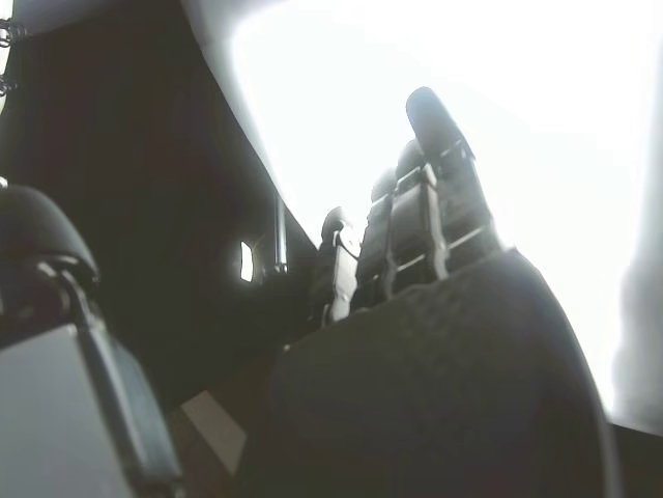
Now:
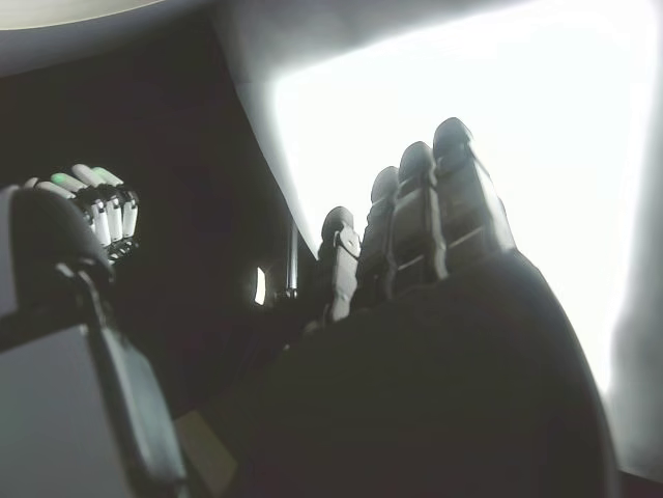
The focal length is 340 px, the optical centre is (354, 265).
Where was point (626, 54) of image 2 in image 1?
out of view
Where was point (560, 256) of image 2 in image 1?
[556, 203]
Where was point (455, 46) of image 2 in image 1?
out of view
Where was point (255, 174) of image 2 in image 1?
[235, 147]
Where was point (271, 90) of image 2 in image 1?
[238, 49]
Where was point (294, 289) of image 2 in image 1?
[284, 264]
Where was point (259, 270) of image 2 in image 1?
[244, 245]
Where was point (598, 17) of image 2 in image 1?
out of view
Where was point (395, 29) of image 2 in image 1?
out of view
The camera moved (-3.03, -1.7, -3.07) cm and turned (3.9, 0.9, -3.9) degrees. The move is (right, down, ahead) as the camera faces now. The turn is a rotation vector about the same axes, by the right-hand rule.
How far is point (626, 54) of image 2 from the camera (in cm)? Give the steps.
Same point in image 1: out of view, so can't triangulate
Depth by eye ≈ 29.4 cm
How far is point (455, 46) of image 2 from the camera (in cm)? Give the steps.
Same point in image 1: out of view, so can't triangulate
Depth by eye ≈ 38.0 cm
